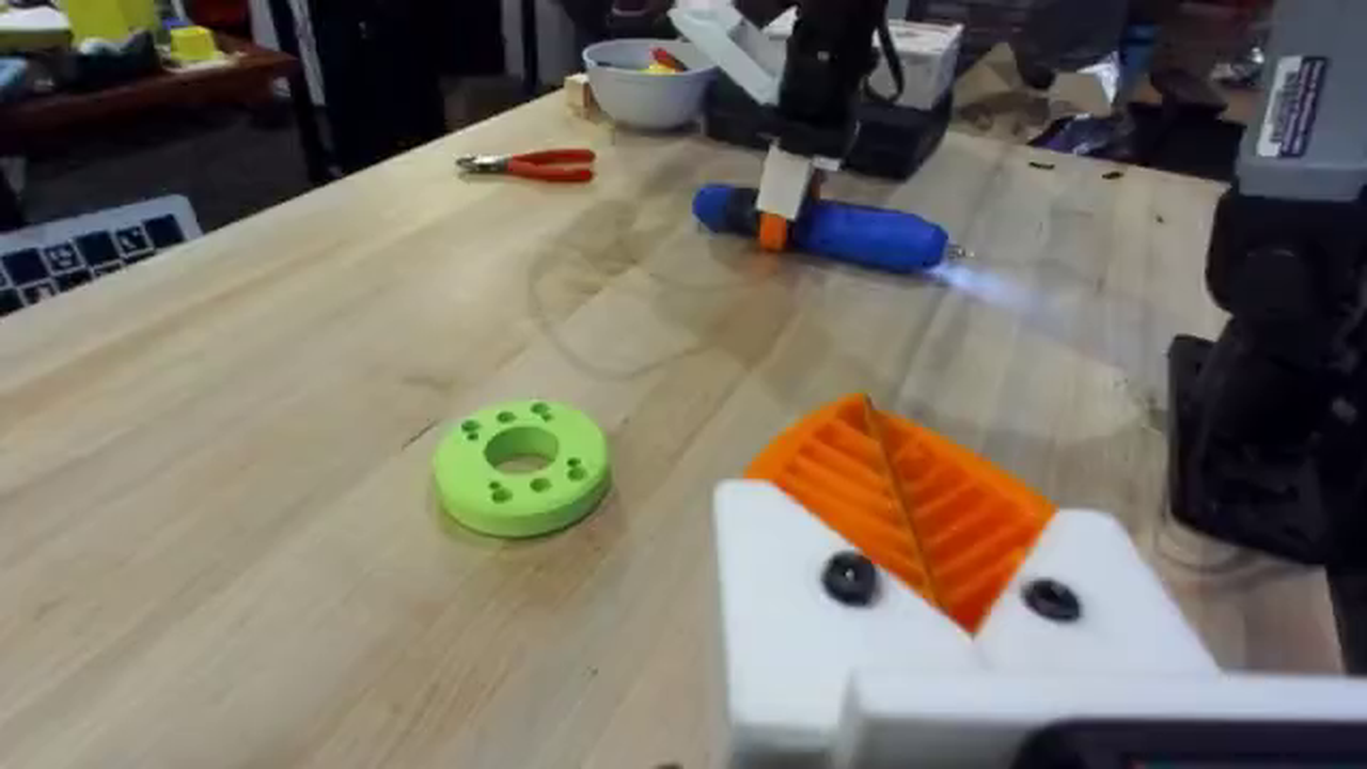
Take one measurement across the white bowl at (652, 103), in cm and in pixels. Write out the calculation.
Real span ≈ 12.6 cm
Edges: (590, 84), (708, 84)
Apparent span = 708 - 590 = 118 px
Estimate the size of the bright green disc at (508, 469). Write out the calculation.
Real span ≈ 8.4 cm
Edges: (437, 477), (607, 460)
Apparent span = √((607 - 437)² + (477 - 460)²) = 171 px
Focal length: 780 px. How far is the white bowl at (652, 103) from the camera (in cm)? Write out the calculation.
Distance = focal length × real span / apparent span = 780 × 12.6 / 118 = 83.3 cm
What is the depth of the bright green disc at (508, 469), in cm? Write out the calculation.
Distance = focal length × real span / apparent span = 780 × 8.4 / 171 = 38.3 cm
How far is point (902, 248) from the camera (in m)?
0.61
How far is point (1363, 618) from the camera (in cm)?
36.2
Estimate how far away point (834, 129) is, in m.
0.55
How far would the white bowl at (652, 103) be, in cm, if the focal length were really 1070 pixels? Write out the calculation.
Distance = focal length × real span / apparent span = 1070 × 12.6 / 118 = 114.3 cm
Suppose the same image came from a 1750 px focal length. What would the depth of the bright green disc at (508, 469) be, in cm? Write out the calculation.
Distance = focal length × real span / apparent span = 1750 × 8.4 / 171 = 86.0 cm
